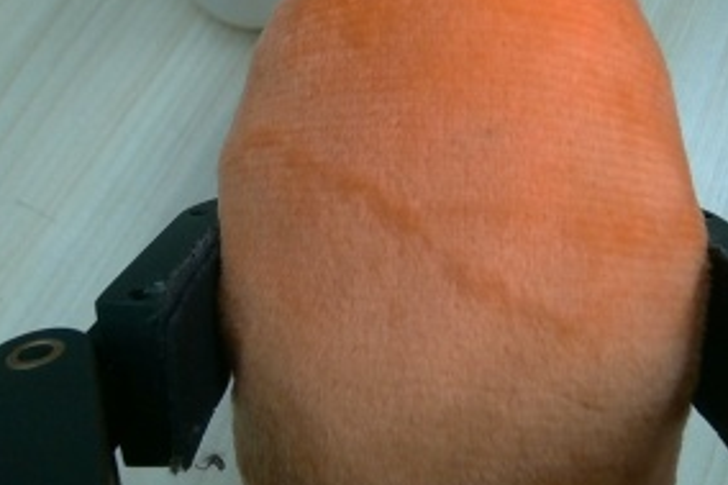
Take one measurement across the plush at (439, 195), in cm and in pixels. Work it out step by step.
Physical span: about 6.4 cm
Edge pixels: (221, 195), (693, 195)
Apparent span = 693 - 221 = 472 px
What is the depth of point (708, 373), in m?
0.08
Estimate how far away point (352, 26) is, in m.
0.07
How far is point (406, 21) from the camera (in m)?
0.07
